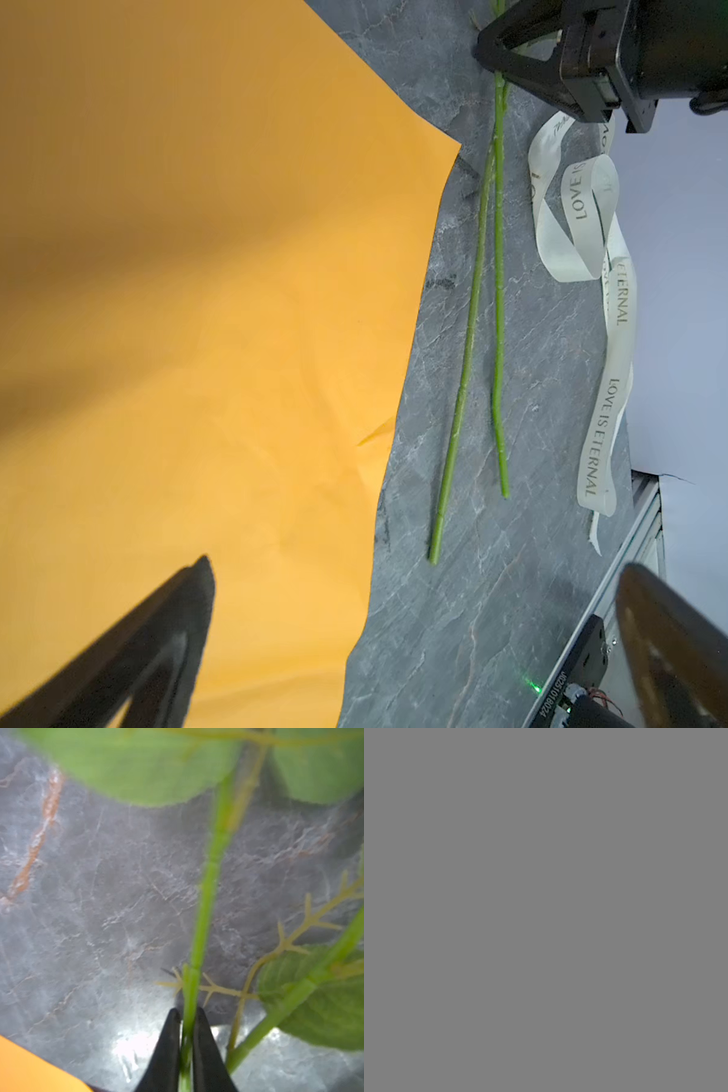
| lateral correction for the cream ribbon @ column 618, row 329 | Right |
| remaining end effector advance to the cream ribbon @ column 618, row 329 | 12 in |
